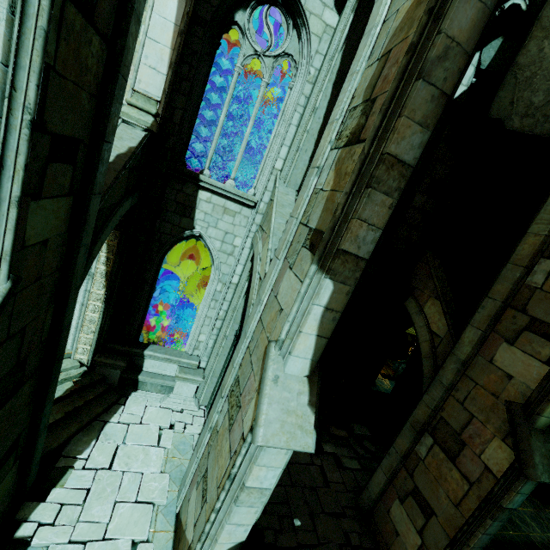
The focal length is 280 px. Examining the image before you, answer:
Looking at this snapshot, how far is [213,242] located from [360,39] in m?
6.97

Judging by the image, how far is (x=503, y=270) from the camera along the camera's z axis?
7.09 meters

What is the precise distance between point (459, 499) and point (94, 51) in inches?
430

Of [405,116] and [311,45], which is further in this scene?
[311,45]

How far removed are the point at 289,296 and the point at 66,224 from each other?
3.63 m

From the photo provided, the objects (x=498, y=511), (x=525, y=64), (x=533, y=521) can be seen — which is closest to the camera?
(x=498, y=511)

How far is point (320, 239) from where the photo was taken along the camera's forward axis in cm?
403

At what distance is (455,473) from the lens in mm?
6742

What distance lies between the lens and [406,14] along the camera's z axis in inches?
145

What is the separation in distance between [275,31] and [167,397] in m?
15.3

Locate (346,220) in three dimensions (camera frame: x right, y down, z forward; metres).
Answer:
(0.95, -0.72, 3.63)

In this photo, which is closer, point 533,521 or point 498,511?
point 498,511

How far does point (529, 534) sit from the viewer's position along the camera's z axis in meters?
10.5

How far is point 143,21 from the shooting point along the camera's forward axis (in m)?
6.86

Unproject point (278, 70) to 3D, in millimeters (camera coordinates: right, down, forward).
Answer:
(137, -9340, 12531)

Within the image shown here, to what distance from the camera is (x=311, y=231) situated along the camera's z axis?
443 cm

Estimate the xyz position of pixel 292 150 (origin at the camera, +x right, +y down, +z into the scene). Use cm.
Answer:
(52, -365, 809)

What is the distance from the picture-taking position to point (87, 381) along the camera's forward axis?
8.56m

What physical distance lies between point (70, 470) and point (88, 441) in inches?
32.2

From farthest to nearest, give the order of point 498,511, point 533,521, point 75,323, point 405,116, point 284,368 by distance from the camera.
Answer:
point 533,521 > point 75,323 > point 498,511 > point 284,368 > point 405,116

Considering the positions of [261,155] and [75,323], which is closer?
[75,323]

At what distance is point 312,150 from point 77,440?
10402 millimetres

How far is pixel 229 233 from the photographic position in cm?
895
